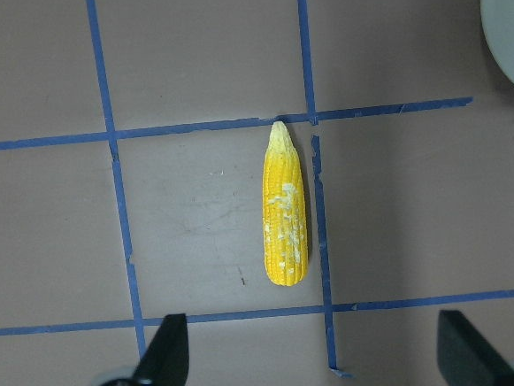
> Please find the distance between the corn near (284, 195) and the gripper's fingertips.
28 centimetres.
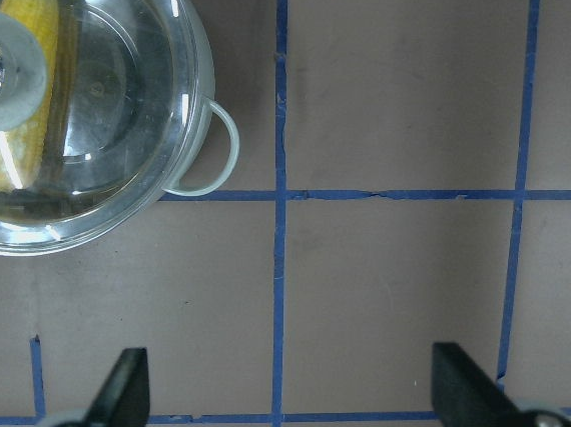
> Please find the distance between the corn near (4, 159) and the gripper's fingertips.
26 centimetres.
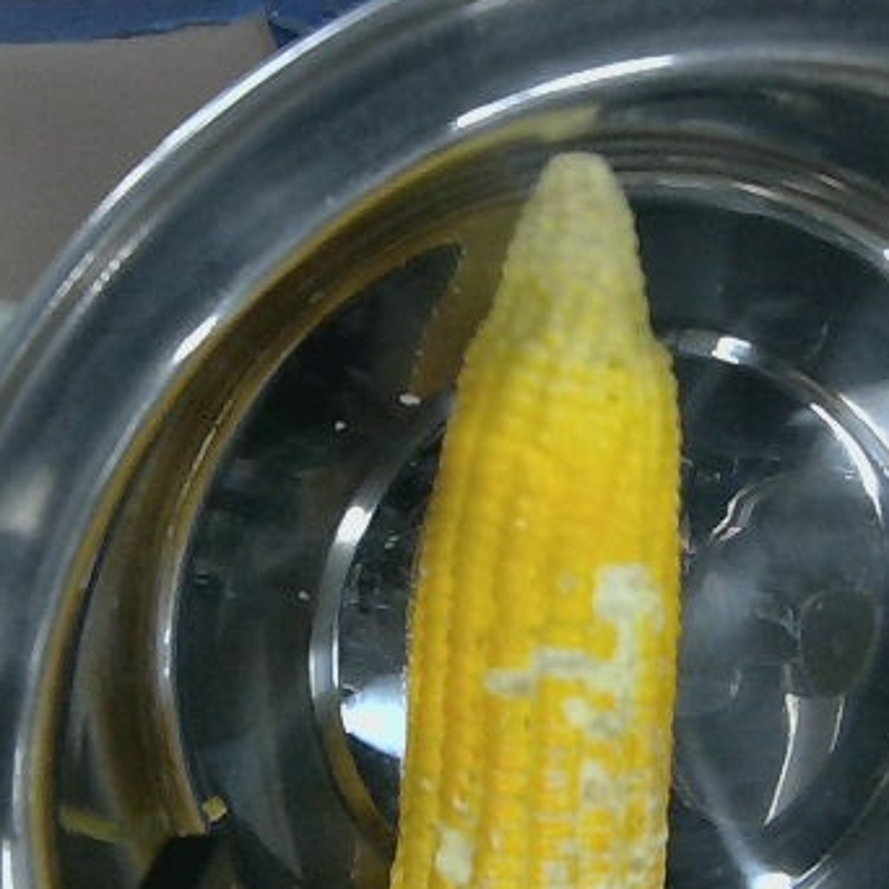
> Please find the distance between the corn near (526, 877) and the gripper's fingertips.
4 centimetres.
